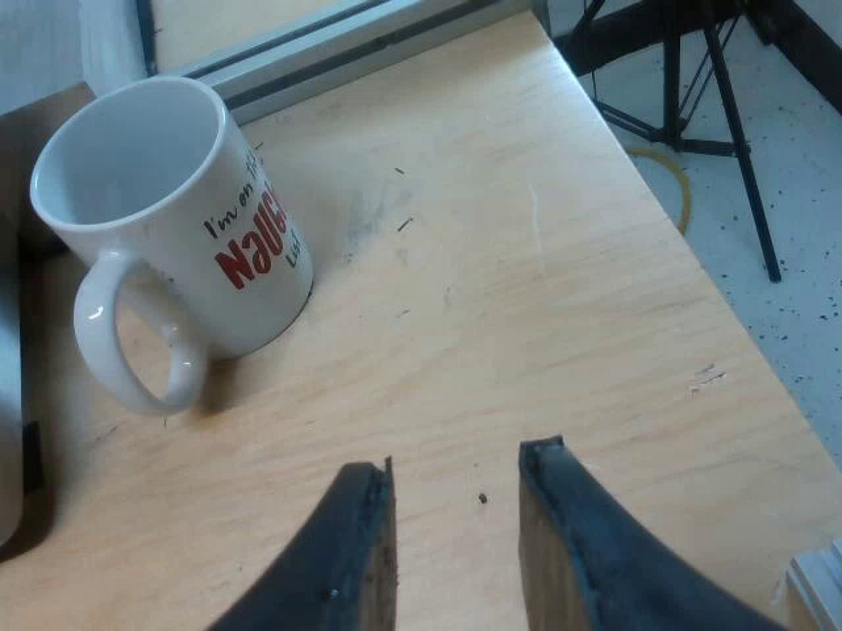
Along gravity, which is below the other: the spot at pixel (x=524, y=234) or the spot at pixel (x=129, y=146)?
the spot at pixel (x=524, y=234)
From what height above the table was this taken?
279 mm
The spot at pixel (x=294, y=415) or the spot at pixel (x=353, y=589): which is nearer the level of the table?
the spot at pixel (x=294, y=415)
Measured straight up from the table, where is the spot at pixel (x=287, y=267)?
25 mm
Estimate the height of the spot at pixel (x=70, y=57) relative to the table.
80 mm
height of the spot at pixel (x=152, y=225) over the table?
90 mm
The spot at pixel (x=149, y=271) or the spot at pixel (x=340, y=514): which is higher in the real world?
the spot at pixel (x=340, y=514)
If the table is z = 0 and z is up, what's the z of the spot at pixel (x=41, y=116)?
72 mm
